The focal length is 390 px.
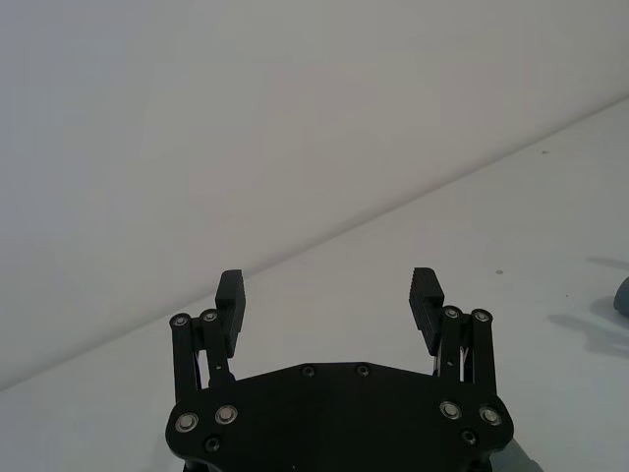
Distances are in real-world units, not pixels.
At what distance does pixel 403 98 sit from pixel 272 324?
0.981ft

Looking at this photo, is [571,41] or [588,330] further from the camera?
[571,41]

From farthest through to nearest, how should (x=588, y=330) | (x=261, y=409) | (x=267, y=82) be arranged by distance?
(x=267, y=82) > (x=588, y=330) > (x=261, y=409)

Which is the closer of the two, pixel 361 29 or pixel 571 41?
pixel 361 29

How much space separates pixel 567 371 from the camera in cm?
26.3

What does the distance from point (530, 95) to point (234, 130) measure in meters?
0.452

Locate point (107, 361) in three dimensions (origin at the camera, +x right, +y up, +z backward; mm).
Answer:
(-179, -107, -333)

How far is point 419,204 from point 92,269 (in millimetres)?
370

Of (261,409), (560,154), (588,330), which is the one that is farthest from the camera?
(560,154)

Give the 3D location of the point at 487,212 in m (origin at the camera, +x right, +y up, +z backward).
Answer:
(0.204, 0.029, -0.451)

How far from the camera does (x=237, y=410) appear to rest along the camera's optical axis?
0.098 m

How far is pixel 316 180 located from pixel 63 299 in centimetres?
27.6

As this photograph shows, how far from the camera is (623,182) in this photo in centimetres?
47.2

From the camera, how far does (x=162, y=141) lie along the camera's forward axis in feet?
1.117

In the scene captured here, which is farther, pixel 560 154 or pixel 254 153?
pixel 560 154

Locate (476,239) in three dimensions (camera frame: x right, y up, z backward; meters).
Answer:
(0.173, -0.002, -0.411)

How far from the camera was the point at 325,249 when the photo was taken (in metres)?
0.436

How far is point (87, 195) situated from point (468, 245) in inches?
14.31

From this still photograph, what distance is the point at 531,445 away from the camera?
22.4 cm

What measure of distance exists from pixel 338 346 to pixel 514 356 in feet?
0.424

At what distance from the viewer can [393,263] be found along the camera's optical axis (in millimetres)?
395

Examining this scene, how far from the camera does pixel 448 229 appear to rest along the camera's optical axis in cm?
43.4

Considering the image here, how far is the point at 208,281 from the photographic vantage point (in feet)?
1.358
